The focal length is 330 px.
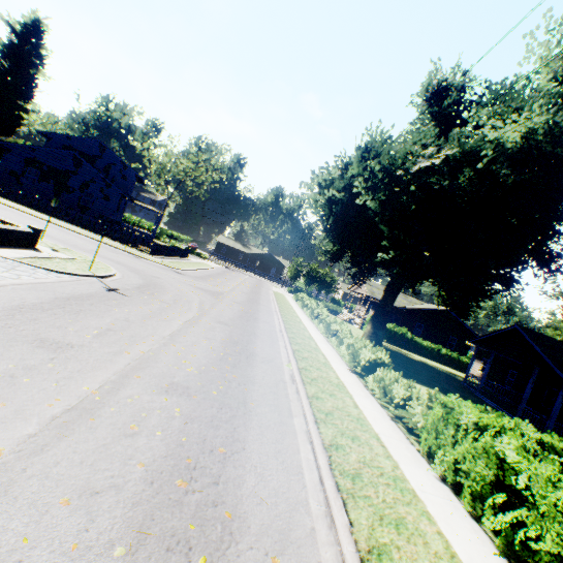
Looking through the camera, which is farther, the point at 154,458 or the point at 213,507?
the point at 154,458

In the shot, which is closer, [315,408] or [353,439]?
[353,439]

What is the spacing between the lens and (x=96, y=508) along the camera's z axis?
3.77m

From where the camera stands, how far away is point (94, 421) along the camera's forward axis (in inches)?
204

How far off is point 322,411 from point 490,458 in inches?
154

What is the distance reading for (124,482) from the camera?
4258mm

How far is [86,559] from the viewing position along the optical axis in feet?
10.5

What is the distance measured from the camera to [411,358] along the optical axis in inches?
1251

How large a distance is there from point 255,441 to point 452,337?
4360 centimetres

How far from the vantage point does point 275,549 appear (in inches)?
163

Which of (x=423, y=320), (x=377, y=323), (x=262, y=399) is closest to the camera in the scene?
(x=262, y=399)

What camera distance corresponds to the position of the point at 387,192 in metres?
20.8

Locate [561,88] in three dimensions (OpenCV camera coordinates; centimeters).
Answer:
(1590, -1095, 1809)

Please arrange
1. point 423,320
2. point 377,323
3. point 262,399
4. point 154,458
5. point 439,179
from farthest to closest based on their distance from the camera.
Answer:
point 423,320
point 377,323
point 439,179
point 262,399
point 154,458

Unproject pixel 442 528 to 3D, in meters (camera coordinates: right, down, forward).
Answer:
(2.82, 4.31, 5.72)

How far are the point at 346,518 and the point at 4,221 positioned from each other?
1745cm

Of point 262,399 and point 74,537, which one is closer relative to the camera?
point 74,537

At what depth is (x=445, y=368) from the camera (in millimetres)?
36117

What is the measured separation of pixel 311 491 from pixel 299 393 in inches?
176

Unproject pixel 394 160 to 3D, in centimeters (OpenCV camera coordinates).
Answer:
(684, -730, 1968)

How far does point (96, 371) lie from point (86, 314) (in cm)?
349

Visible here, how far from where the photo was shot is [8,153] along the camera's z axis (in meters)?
32.5

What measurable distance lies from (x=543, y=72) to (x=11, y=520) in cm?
2680
